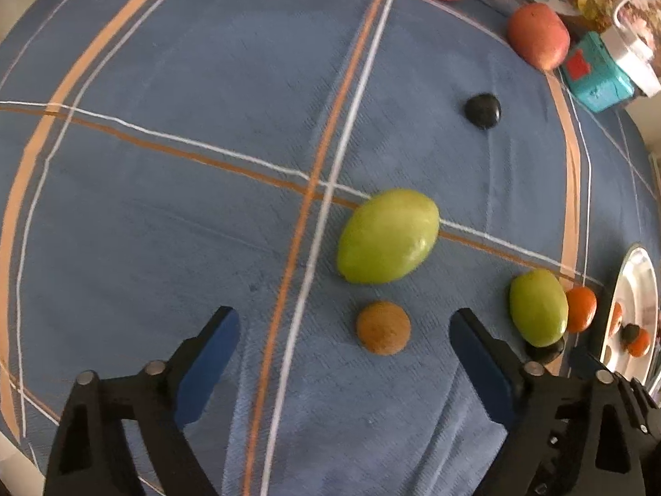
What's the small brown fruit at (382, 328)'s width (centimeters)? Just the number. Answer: 2.7
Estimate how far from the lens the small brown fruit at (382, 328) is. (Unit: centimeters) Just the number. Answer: 12.2
